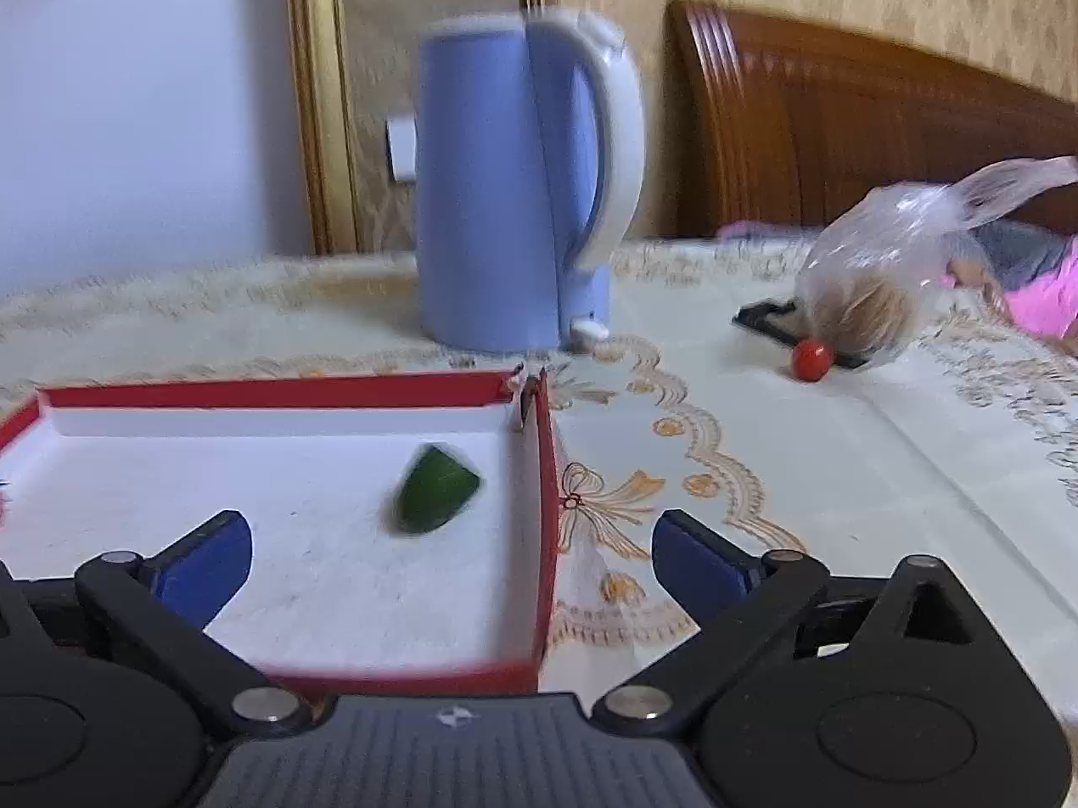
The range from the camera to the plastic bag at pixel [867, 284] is 34.0 cm.
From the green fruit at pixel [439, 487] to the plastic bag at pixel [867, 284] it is 29.8 cm.
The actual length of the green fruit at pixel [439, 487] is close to 4.0 cm.
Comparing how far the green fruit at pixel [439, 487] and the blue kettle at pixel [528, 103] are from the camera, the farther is the blue kettle.
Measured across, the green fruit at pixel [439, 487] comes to 2.7 cm.
